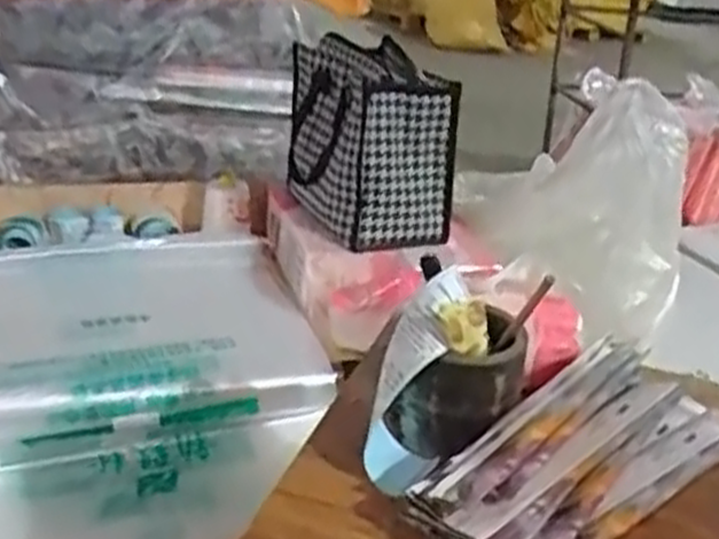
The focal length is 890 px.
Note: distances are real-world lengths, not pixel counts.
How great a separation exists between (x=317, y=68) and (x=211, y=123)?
61.8cm

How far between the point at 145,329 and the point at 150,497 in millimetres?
245

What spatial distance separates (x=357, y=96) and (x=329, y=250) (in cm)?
21.7

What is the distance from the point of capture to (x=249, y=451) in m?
1.126

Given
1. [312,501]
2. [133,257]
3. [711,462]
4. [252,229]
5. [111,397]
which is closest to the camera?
[312,501]

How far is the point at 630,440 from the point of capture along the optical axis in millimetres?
671

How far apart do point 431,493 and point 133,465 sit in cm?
60.0

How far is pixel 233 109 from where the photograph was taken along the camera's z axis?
6.422ft

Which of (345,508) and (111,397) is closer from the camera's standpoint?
(345,508)

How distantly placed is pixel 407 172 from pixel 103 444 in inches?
21.02

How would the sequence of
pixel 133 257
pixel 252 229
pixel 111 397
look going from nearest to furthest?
pixel 111 397 < pixel 133 257 < pixel 252 229

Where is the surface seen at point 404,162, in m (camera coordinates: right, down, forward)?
(0.063, -0.150, 1.239)

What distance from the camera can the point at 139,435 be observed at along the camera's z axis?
1075 mm

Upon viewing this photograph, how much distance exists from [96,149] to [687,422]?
59.02 inches

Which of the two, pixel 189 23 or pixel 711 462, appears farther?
pixel 189 23

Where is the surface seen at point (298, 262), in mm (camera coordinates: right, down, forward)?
(-87, -11, 1271)

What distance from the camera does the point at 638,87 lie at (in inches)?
48.23

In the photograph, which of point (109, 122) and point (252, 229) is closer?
point (252, 229)

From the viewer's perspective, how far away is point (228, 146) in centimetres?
203.0

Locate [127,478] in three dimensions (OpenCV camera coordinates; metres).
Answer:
(-0.269, 0.244, 1.046)

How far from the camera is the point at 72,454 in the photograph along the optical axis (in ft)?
3.516

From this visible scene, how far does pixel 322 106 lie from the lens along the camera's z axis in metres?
1.325

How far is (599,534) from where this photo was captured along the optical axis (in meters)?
0.583
